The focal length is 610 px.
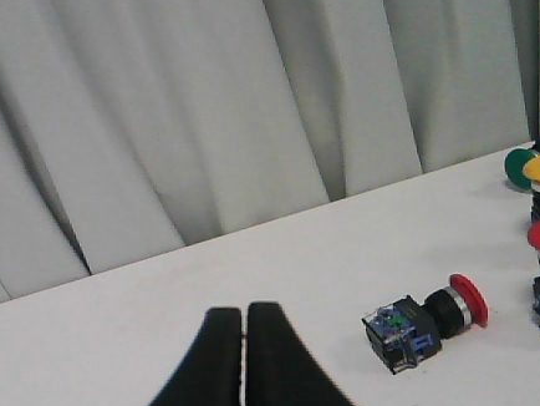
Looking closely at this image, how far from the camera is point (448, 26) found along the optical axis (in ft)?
1.907

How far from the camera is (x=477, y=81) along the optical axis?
610 mm

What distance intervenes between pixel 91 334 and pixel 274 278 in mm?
190

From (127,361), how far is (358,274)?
22.0cm

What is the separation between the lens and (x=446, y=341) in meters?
0.426

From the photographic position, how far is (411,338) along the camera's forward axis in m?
0.403

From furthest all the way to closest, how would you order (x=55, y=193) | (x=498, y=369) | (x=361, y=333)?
(x=55, y=193), (x=361, y=333), (x=498, y=369)

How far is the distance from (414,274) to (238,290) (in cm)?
16.9

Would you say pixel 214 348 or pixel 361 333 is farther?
pixel 361 333

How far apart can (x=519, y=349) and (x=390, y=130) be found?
280 mm

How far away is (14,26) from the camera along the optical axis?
1.762 feet

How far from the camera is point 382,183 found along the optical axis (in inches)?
25.58

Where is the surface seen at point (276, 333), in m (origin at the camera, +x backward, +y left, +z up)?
(-0.105, -0.001, -0.022)

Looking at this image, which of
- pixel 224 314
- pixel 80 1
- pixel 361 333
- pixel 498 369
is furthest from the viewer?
pixel 80 1

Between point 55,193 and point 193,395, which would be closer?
point 193,395

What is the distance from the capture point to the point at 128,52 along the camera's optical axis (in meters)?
0.586

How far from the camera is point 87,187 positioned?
60.6 centimetres

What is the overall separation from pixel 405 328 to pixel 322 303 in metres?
0.127

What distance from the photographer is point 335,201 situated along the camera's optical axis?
2.214ft

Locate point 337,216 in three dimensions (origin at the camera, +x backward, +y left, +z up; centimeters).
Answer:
(-65.8, -7.3, -1.4)

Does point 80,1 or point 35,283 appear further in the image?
point 35,283

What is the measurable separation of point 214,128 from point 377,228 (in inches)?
7.44

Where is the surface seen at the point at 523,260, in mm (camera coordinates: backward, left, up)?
(-487, -199, -46)
